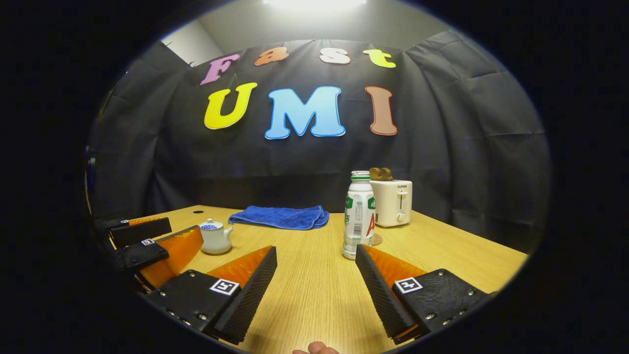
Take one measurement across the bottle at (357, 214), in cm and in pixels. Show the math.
Real size ≈ 5.7 cm
Edge pixels: (344, 214), (374, 216)
Size in pixels = √((374 - 344)² + (216 - 214)²) = 30 px
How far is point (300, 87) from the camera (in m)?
0.66
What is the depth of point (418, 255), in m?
0.26
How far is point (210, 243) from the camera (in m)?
0.25
